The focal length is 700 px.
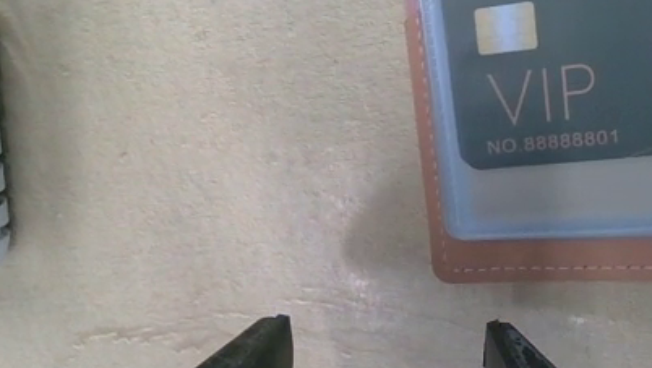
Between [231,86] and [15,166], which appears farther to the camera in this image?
[15,166]

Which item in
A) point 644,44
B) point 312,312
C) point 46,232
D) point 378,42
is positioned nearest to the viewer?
point 644,44

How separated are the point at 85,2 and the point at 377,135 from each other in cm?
7.4

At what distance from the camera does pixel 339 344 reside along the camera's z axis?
176 mm

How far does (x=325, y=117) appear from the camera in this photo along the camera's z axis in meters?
0.158

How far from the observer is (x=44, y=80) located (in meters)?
0.181

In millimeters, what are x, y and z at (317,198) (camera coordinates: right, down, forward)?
(-1, 4, 165)

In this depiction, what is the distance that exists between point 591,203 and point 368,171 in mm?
50

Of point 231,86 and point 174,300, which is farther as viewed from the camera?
point 174,300

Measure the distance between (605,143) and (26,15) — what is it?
0.136 m

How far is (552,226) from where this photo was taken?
0.135m

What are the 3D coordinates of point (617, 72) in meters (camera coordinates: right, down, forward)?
(0.052, -0.020, 0.121)

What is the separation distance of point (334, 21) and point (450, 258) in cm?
5.8

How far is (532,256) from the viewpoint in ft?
0.485

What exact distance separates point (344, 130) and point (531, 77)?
0.046 meters

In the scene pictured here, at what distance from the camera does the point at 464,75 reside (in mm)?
131

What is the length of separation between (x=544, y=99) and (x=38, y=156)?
0.130 metres

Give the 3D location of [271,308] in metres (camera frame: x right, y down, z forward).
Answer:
(-0.013, 0.032, 0.180)

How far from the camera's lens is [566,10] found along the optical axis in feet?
0.396

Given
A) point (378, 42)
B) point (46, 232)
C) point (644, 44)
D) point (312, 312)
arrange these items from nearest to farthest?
point (644, 44)
point (378, 42)
point (312, 312)
point (46, 232)

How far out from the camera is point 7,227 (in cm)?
19.8

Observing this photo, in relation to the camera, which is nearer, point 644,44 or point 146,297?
point 644,44

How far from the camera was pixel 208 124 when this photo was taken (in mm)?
169
